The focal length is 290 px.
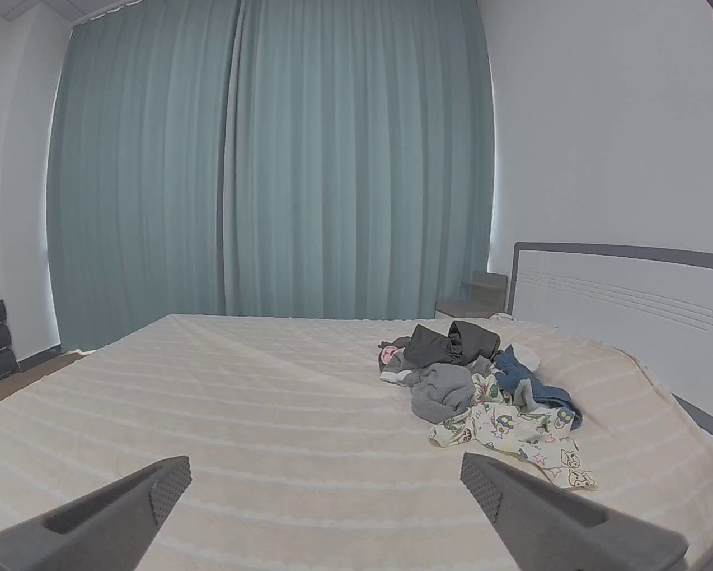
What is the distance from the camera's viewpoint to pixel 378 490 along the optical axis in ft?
1.259

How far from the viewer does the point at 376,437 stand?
523 mm

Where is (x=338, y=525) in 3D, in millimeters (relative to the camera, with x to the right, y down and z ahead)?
(-16, 323, 313)

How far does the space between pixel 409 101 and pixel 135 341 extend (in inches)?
79.48

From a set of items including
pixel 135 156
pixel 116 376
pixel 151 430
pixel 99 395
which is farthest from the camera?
pixel 135 156

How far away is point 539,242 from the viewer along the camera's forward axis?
1382 mm

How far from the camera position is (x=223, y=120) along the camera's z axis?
5.195 ft

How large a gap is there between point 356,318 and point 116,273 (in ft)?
5.730

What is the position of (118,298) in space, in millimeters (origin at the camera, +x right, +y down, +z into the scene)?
(-1710, 55, 1682)

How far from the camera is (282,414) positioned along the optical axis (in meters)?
0.589

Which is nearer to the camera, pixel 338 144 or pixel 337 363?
pixel 337 363

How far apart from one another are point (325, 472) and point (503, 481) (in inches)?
17.31

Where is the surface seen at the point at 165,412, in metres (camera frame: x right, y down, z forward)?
(-0.431, 0.284, 0.531)

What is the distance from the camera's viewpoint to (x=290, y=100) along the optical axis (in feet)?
5.295

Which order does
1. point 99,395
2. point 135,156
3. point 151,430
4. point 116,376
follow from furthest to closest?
point 135,156 → point 116,376 → point 99,395 → point 151,430

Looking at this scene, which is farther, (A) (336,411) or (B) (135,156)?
(B) (135,156)

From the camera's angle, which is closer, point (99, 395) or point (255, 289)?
point (99, 395)

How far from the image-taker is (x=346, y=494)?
373 mm

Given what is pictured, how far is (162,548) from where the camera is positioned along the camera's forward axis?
221 mm

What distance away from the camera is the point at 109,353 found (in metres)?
0.833

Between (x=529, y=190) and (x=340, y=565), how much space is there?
1798 mm

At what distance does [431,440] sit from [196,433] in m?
0.474

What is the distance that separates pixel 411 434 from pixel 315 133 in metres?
1.696
